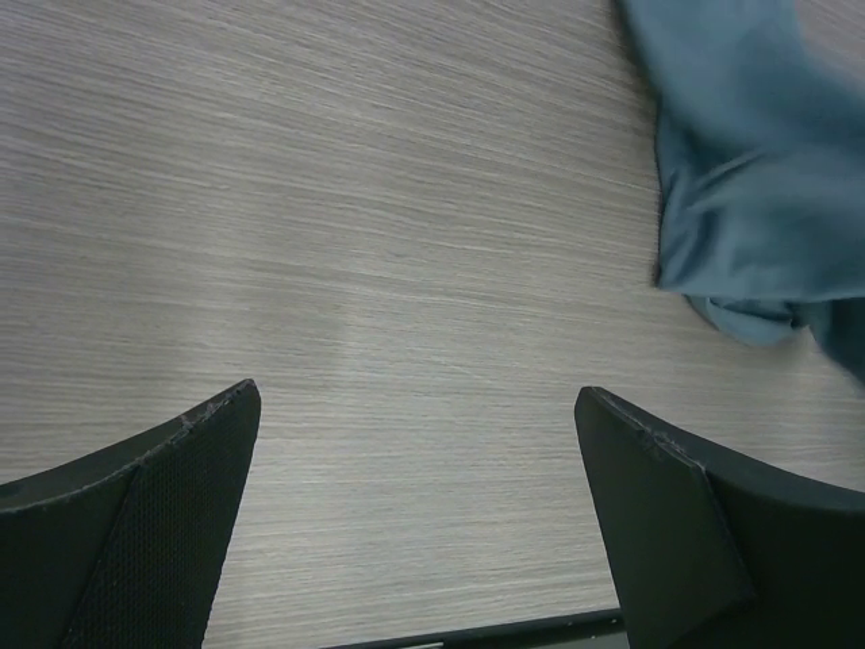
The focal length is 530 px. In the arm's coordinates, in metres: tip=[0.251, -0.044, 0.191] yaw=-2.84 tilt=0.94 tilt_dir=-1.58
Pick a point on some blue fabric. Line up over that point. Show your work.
Blue fabric: at (761, 142)
Going straight down, the gripper lands at: (306, 358)
Gap right in the image ~ 0.352 m
Gap up in the image ~ 0.165 m
Image right, in the arm's axes = (cos(yaw), sin(yaw)) = (cos(-2.84), sin(-2.84)) = (-0.955, -0.297)
Image up, in the arm's axes = (-sin(yaw), cos(yaw)) = (0.297, -0.955)
Move = gap right * image right + gap up * image up = 0.352 * (-0.955, -0.297) + 0.165 * (0.297, -0.955) = (-0.287, -0.262) m
New position = tip + move = (0.251, -0.044) + (-0.287, -0.262) = (-0.036, -0.306) m
Length of the move = sqrt((-0.287)**2 + (-0.262)**2) = 0.389 m
Lined up already (within 0.02 m)? 0.389 >= 0.02, so no
